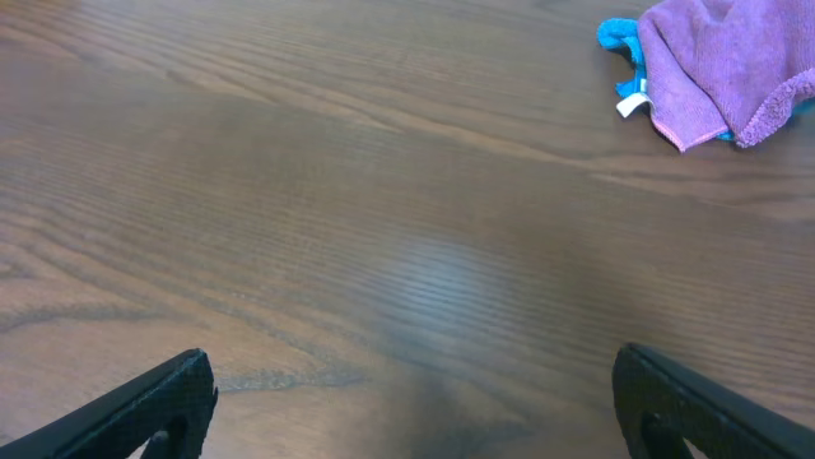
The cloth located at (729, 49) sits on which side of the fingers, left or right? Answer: right
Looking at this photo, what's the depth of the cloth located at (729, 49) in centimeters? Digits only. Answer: 31.3
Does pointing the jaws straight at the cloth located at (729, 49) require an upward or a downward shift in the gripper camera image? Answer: up
